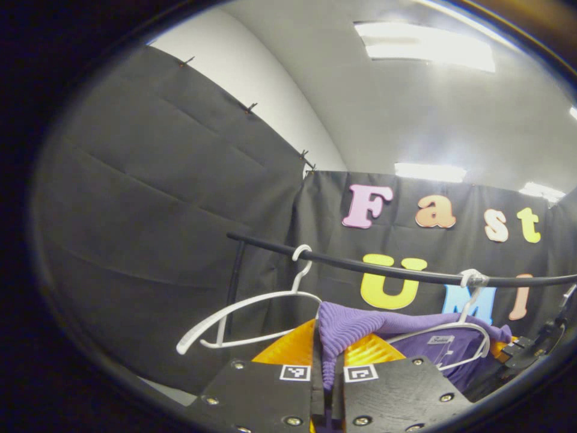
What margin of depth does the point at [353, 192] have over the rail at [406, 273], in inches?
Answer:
It's 37.5 inches farther away.
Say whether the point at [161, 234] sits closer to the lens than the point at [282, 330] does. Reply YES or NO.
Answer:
YES
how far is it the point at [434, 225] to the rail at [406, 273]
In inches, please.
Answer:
33.7 inches or so.
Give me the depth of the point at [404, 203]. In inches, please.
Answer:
Roughly 39.0 inches from the viewpoint.
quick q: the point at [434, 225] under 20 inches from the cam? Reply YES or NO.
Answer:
NO
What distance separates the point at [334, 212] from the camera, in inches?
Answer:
About 45.9 inches.
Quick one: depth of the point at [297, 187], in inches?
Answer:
Looks like 55.1 inches.
